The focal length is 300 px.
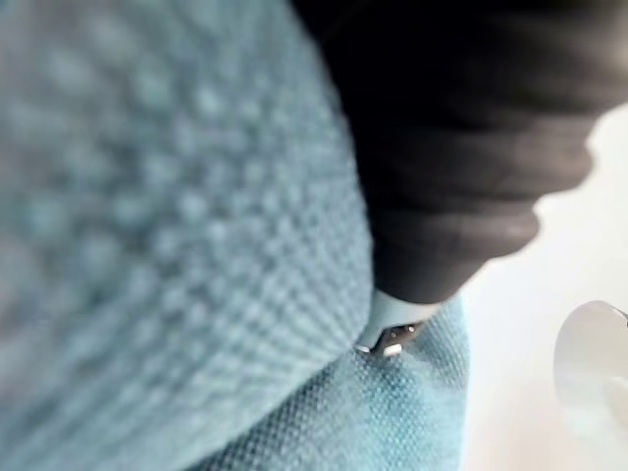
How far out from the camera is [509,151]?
0.05 meters

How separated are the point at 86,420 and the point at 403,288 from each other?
0.06 m

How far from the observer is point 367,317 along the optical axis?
0.234 ft

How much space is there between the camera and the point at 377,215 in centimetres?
6.1

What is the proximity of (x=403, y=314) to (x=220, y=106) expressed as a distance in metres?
0.06

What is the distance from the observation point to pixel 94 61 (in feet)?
0.11

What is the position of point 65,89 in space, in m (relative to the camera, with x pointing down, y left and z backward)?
(-0.017, 0.028, -0.032)

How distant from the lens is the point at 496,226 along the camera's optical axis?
5.7cm

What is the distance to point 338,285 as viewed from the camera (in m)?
0.06

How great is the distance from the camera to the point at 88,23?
1.25 inches

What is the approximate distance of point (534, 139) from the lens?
4.9 cm

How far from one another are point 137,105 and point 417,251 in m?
0.05

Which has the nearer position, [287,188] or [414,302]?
[287,188]

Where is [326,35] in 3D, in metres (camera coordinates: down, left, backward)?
(-0.032, -0.001, -0.045)

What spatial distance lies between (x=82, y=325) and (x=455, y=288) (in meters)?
0.07

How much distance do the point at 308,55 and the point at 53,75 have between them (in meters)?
0.03

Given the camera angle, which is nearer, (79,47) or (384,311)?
(79,47)

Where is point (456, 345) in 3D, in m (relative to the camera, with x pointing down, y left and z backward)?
(0.029, -0.039, -0.087)

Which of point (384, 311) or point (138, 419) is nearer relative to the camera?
point (138, 419)

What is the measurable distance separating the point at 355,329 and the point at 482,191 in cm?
3.6

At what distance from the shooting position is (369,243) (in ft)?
0.21
